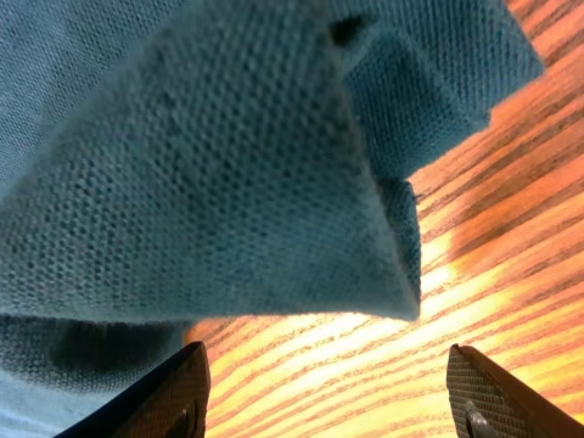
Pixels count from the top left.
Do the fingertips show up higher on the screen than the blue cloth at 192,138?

no

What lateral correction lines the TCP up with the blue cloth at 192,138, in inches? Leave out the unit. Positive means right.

-0.8

